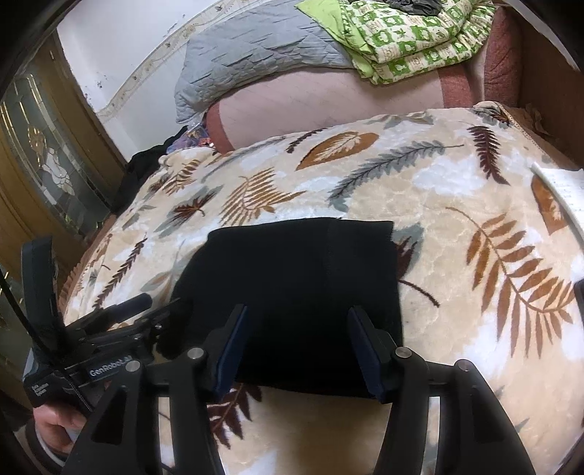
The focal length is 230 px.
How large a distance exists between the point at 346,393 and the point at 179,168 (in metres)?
0.746

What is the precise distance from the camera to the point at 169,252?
35.0cm

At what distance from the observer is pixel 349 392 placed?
12.7 cm

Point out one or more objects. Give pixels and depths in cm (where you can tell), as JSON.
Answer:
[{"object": "black pants", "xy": [292, 291], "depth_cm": 16.1}, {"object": "green quilt", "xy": [412, 44]}]

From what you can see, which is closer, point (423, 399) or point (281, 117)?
point (423, 399)

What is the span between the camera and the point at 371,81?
388 mm

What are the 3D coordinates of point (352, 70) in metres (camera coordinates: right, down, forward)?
(0.132, -0.436, 0.399)

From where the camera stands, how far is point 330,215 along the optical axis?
26.5cm

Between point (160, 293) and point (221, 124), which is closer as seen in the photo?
point (160, 293)

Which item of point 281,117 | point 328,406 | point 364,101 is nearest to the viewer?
point 328,406

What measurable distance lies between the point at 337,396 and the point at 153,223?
0.520m

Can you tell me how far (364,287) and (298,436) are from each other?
0.127 meters

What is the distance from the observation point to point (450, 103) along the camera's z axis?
36.9 cm

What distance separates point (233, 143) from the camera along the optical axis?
62.2 centimetres

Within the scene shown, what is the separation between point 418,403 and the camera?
4.9cm

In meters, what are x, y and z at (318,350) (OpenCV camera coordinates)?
(0.014, 0.064, 0.136)

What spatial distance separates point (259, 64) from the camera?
1.407 feet

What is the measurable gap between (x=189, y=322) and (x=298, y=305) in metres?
0.097
